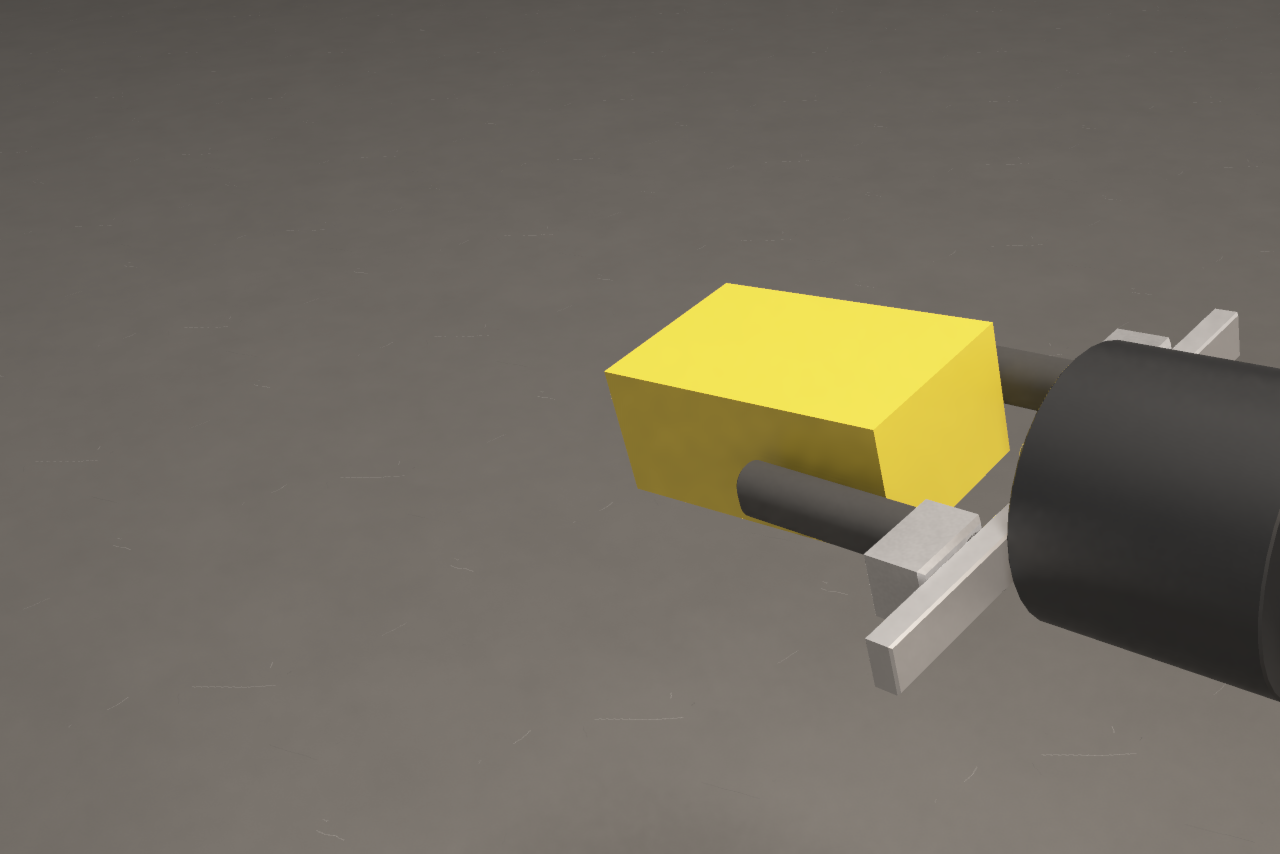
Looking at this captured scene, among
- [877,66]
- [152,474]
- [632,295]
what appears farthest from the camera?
[877,66]

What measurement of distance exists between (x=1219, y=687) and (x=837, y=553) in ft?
0.660

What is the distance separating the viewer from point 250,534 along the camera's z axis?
2.684 ft

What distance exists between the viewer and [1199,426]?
249mm

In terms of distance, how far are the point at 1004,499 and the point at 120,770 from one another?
0.481 metres

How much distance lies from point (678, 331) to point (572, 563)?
0.437 m

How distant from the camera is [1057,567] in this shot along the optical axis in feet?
0.869

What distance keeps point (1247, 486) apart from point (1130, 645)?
0.042m

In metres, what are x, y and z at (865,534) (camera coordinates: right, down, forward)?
(0.045, 0.021, 0.289)

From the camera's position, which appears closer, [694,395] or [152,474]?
[694,395]

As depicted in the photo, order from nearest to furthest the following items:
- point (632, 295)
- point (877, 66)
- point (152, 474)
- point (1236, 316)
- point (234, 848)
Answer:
point (1236, 316)
point (234, 848)
point (152, 474)
point (632, 295)
point (877, 66)

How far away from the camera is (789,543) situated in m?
0.785

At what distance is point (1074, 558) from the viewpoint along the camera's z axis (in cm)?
26.1

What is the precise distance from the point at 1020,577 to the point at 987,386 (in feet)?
0.206

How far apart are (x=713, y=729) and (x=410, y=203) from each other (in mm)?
759

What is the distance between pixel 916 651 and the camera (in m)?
0.258

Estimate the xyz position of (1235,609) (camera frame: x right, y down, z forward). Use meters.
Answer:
(0.099, 0.030, 0.240)

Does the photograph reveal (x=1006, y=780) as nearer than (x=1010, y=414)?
Yes

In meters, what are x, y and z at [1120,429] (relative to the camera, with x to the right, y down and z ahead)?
(0.085, 0.000, 0.257)

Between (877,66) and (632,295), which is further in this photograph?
(877,66)

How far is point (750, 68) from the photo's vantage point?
1638mm

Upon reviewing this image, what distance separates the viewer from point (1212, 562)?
0.242 m

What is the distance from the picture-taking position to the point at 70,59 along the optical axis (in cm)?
182.2
